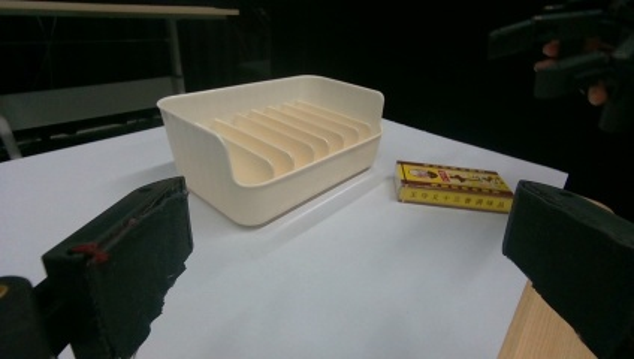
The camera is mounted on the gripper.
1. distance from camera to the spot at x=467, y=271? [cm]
Roughly 27.2 cm from the viewpoint.
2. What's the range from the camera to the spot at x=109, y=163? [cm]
Its depth is about 38.9 cm.
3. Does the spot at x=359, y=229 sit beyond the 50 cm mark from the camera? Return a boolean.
false
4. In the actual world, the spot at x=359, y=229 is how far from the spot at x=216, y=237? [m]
That's roughly 0.132 m.
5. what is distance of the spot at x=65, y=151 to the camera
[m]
0.407 m.
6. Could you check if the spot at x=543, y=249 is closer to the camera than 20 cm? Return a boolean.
true
